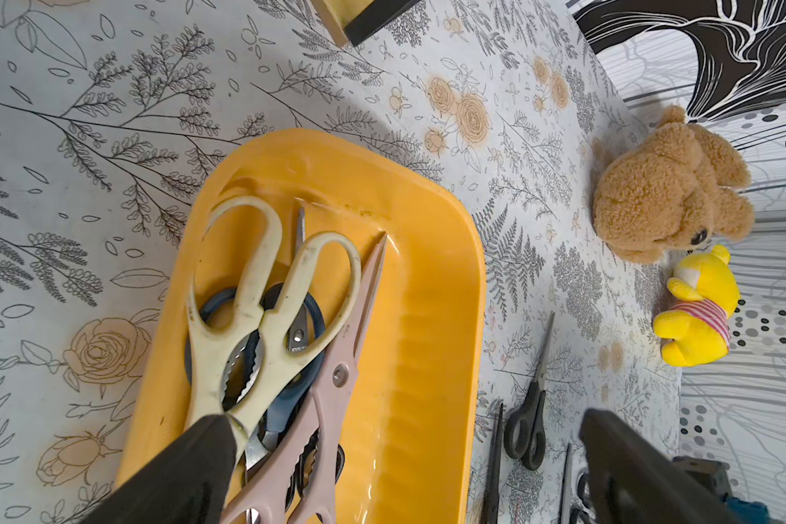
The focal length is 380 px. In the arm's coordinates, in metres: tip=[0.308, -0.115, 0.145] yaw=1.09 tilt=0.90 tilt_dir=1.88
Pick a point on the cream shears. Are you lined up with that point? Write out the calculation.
Cream shears: pixel (279, 342)
Spot straight below the gripper: (243, 352)
Gap right in the picture ≈ 0.014 m
Gap up in the picture ≈ 0.003 m
Picture right, in the arm's axes = (cos(yaw), sin(yaw)) = (cos(1.09), sin(1.09)) = (0.462, 0.887)
Picture up, in the arm's axes = (-sin(yaw), cos(yaw)) = (-0.887, 0.462)
Move = gap right · picture right + gap up · picture up = 0.014 · (0.462, 0.887) + 0.003 · (-0.887, 0.462) = (0.004, 0.014) m
Target = tip + move = (0.308, -0.115) + (0.004, 0.014) = (0.312, -0.101) m
Distance to move = √(0.004² + 0.014²) = 0.015 m
Lined up (within 0.02 m)? 0.015 < 0.02, so yes
